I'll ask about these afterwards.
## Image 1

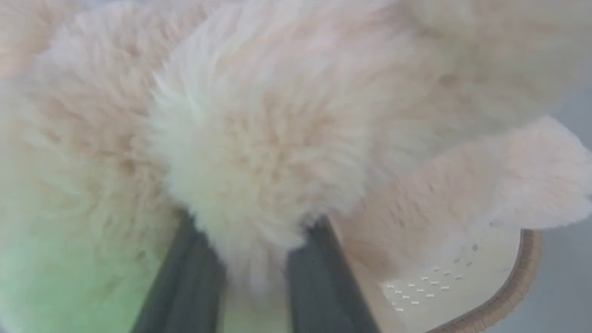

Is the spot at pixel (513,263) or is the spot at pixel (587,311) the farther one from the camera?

the spot at pixel (587,311)

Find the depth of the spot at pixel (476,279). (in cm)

28.0 cm

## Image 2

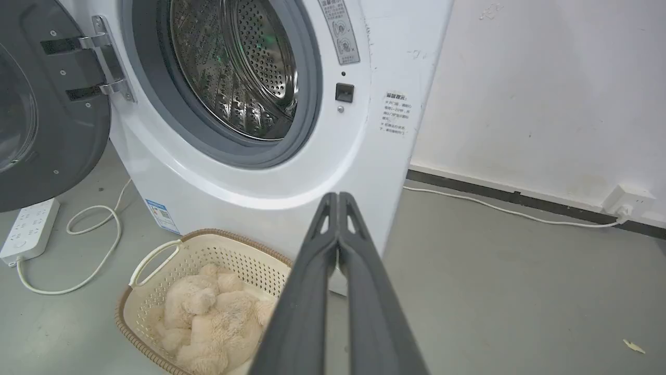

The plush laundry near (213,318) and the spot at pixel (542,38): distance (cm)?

95.4 cm

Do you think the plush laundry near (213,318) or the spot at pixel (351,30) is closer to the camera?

the spot at pixel (351,30)

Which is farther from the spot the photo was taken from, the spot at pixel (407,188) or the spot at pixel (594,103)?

the spot at pixel (407,188)

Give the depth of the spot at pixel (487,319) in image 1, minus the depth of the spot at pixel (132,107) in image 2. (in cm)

-22.7 cm

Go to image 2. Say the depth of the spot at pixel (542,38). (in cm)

59.8 cm

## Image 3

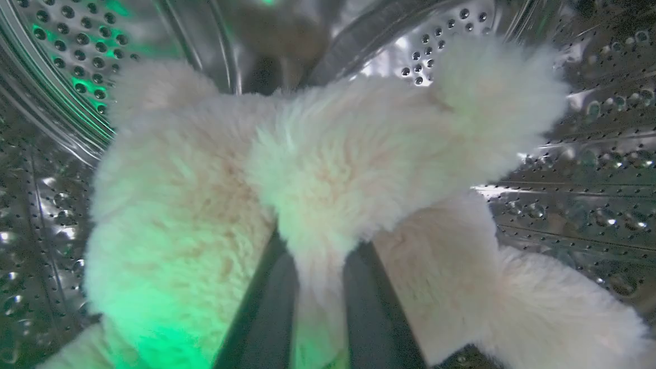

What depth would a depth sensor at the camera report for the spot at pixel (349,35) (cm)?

26.3 cm

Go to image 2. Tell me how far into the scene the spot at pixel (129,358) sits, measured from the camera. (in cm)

49.1 cm

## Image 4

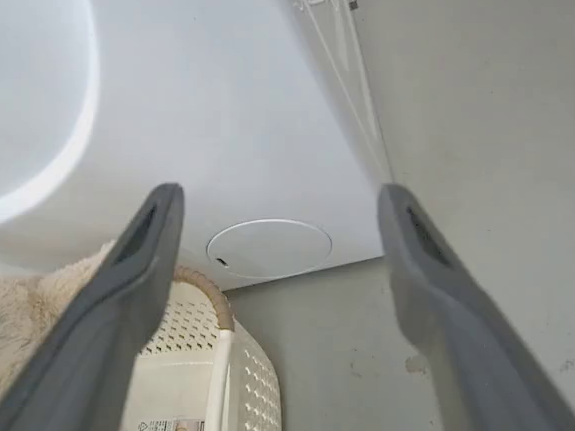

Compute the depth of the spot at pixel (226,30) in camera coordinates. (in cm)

24.8 cm

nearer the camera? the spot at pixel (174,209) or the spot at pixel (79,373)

the spot at pixel (79,373)

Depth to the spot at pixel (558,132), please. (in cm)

50.2 cm

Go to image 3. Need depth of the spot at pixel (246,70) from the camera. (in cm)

26.7 cm

